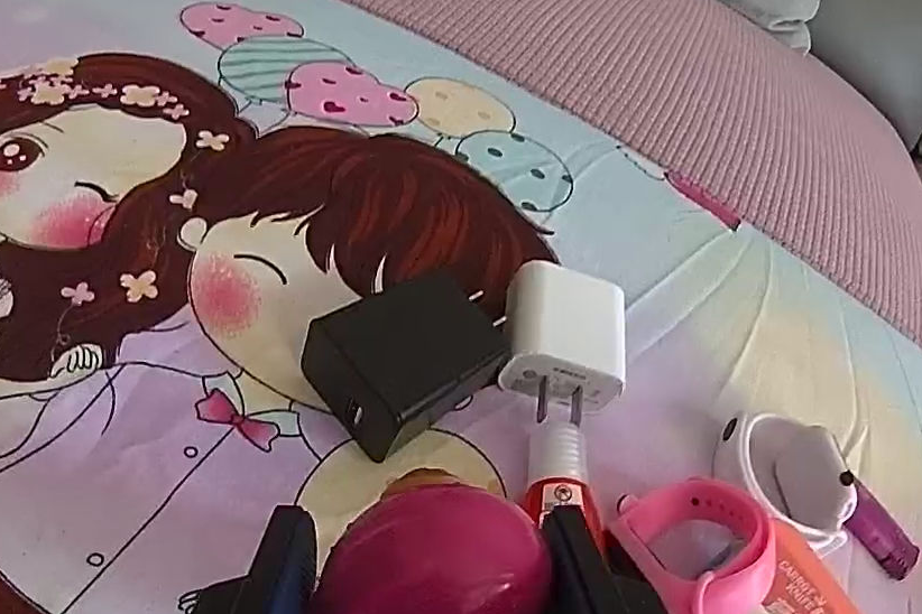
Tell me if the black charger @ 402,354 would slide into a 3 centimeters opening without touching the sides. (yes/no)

No.

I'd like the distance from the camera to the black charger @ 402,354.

That's 0.202 meters.

